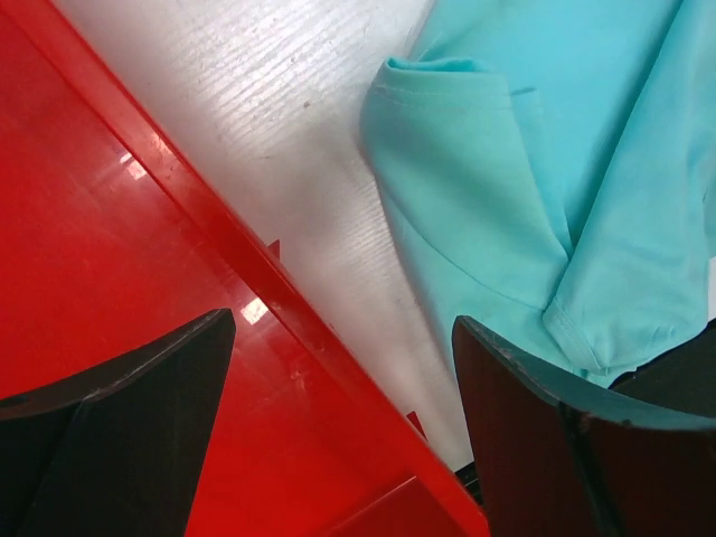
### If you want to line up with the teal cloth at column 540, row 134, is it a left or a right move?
Right

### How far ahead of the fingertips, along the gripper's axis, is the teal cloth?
5.3 in

